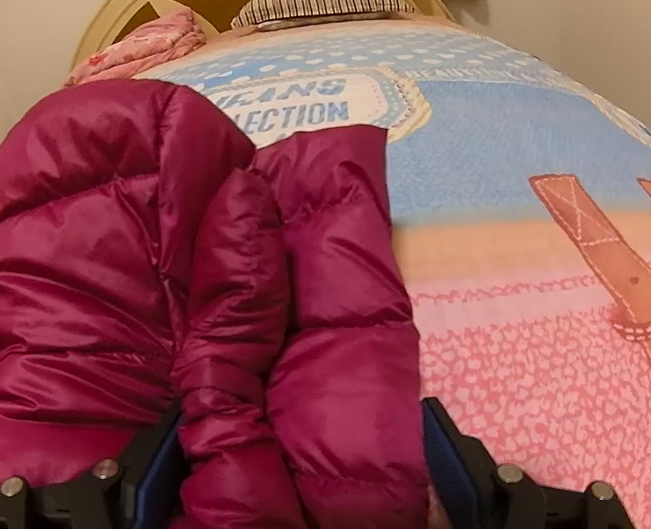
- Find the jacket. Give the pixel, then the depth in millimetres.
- (x=115, y=262), 100 mm
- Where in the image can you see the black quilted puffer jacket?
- I can't find the black quilted puffer jacket in this picture.
